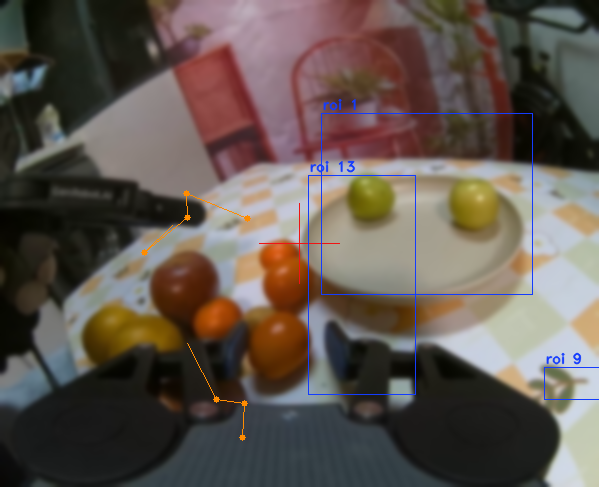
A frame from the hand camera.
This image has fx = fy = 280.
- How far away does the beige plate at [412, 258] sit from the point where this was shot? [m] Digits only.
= 0.210
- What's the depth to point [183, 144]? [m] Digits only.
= 1.114
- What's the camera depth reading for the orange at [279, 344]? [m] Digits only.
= 0.134
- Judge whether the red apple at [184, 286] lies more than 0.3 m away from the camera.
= No.
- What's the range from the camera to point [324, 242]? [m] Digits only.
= 0.261
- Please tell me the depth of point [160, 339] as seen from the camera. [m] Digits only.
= 0.163
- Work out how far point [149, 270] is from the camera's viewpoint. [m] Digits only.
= 0.373
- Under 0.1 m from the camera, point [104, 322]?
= No.
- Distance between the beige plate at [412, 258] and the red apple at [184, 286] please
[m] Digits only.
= 0.181
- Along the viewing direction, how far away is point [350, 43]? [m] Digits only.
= 0.685
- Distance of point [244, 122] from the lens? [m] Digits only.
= 0.825
